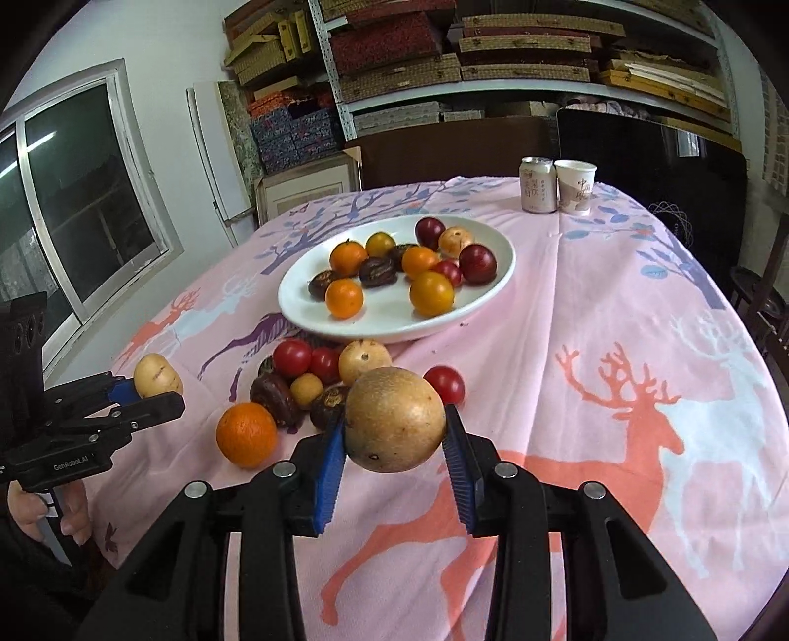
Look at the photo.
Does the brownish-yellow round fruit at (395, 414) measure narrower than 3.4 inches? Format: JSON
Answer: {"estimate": true}
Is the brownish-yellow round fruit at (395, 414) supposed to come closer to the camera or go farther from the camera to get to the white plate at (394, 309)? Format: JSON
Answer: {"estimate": "farther"}
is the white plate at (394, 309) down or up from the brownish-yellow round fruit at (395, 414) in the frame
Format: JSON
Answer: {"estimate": "up"}
